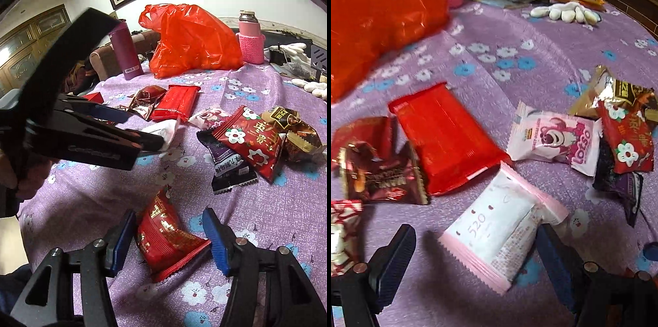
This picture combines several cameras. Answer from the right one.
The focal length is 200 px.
- What's the length of the vector from the pink-and-white packet at column 502, row 231 to the plain red packet at column 446, row 142 (inches)? Digits only.
= 2.9
- What depth would a depth sensor at the camera report for the translucent red-orange bag at column 361, row 21 (inches)? Digits only.
= 6.8
- Width of the pink-and-white packet at column 502, row 231 please. [inches] Digits only.
= 1.9
- If you measured from the camera, would the plain red packet at column 446, row 142 or the pink-and-white packet at column 502, row 231 be closer?
= pink-and-white packet
